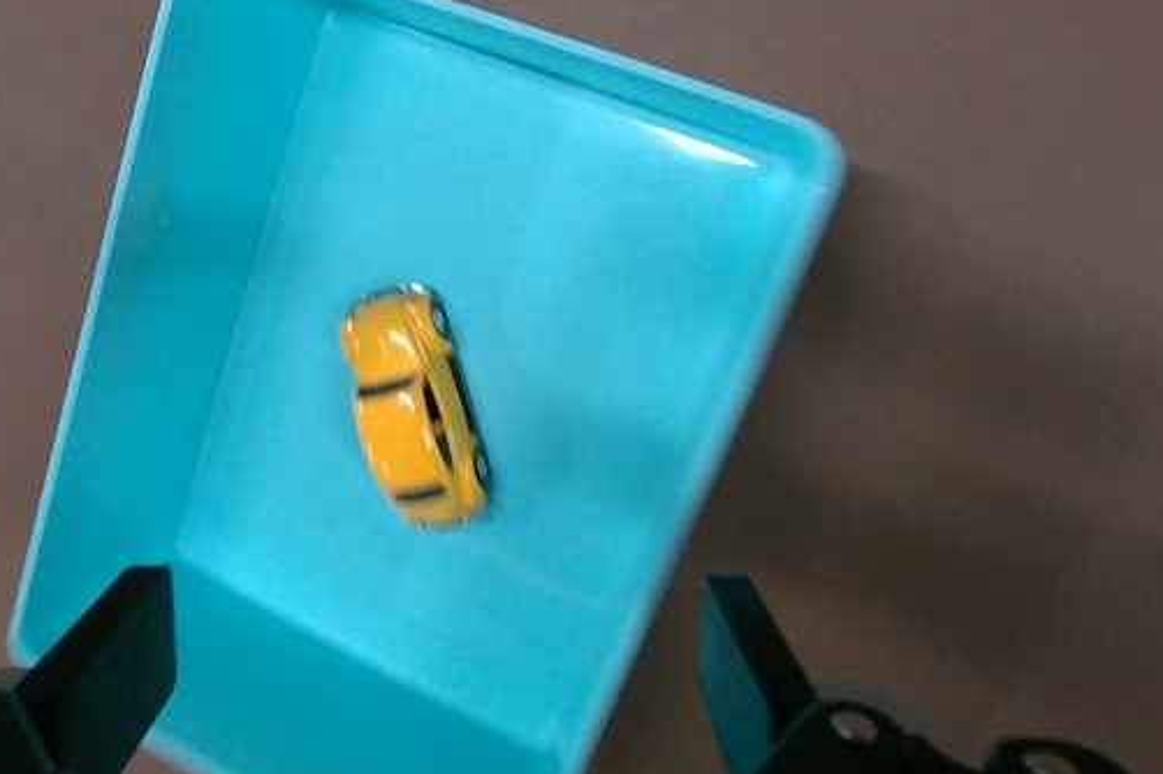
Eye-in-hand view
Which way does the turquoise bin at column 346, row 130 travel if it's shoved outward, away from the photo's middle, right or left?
left
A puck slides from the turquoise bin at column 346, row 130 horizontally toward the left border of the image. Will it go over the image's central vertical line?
no
